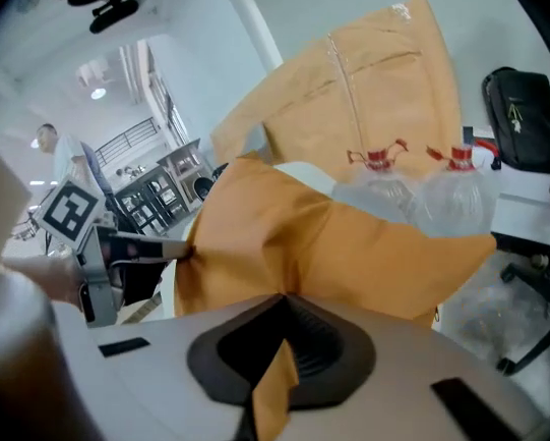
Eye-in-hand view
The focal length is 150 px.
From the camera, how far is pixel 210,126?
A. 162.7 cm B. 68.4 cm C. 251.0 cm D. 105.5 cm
A.
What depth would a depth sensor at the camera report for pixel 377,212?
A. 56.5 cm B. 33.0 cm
B.
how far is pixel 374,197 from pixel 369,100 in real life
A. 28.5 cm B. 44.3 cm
B.
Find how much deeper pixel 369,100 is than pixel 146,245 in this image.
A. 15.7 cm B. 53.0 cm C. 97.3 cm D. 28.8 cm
D.
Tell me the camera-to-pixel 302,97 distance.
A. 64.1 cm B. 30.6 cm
A.
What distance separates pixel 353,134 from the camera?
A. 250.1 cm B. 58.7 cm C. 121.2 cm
B.
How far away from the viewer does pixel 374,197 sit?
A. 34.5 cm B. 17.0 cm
A.
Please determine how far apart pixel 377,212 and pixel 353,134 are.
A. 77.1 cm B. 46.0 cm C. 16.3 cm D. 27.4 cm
B.
